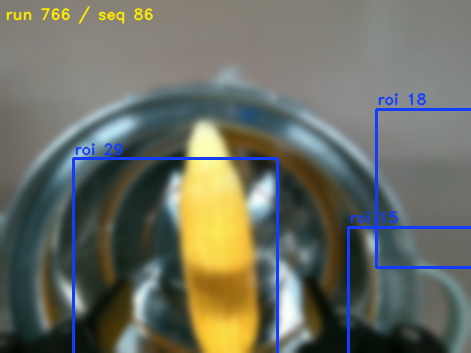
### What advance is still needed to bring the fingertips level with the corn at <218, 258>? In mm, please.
10 mm.

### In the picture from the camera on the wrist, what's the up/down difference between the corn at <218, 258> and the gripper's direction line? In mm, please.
Up: 10 mm.

